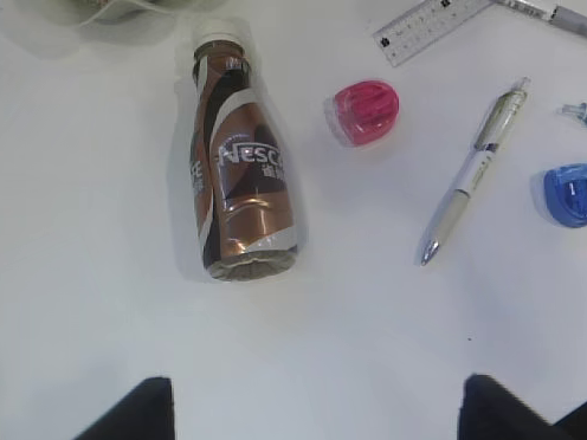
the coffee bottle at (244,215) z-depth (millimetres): 329
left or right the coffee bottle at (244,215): left
